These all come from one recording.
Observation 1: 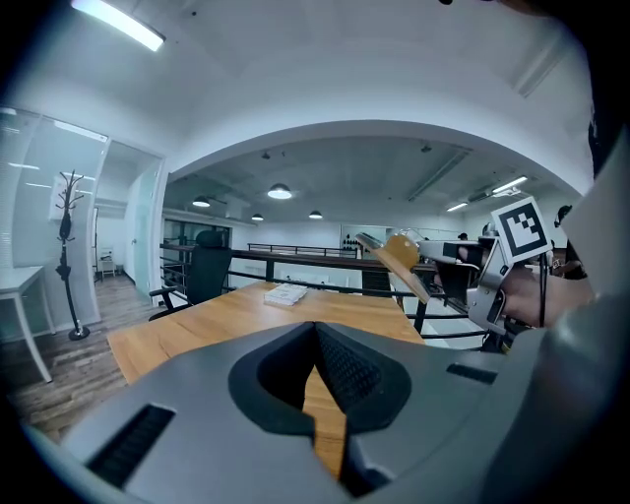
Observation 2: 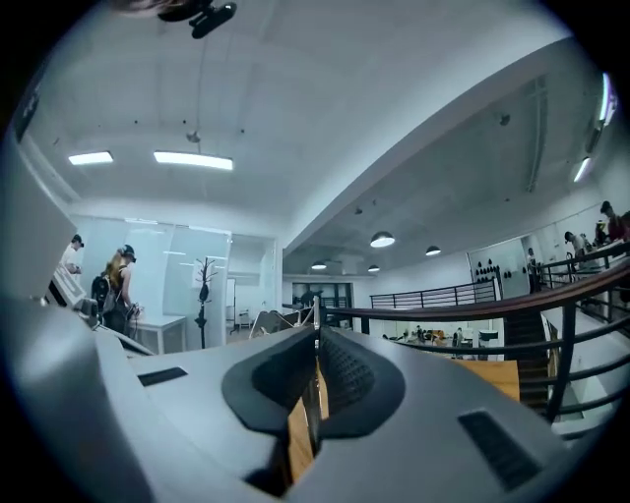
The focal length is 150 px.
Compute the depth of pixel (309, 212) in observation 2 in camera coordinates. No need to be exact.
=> About 2.36 m from the camera.
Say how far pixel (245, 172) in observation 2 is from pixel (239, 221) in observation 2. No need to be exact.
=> roughly 1.13 m
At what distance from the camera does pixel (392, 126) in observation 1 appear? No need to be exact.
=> That's 1.05 m.
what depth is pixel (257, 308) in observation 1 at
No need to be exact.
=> It's about 0.70 m away.
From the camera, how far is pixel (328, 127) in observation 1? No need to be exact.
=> That's 1.18 m.
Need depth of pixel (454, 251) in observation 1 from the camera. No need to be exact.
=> Approximately 0.16 m.
